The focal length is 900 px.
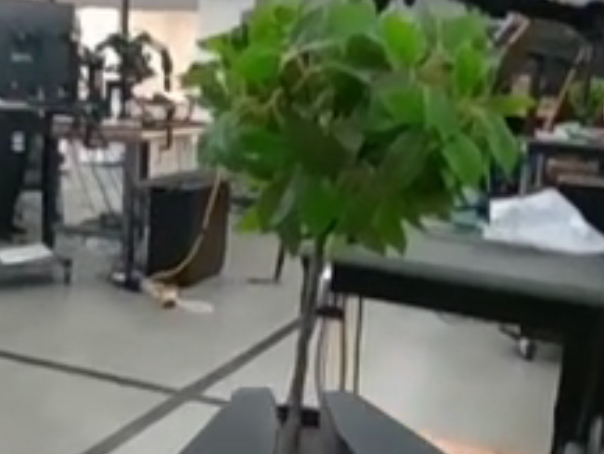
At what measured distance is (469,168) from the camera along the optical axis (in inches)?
22.48

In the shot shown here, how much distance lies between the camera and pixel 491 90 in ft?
1.955

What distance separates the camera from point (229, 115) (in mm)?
605

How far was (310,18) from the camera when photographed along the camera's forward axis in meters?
0.595

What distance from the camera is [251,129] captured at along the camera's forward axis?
592 millimetres

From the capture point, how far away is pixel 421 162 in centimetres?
57.0

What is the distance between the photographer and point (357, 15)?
590mm
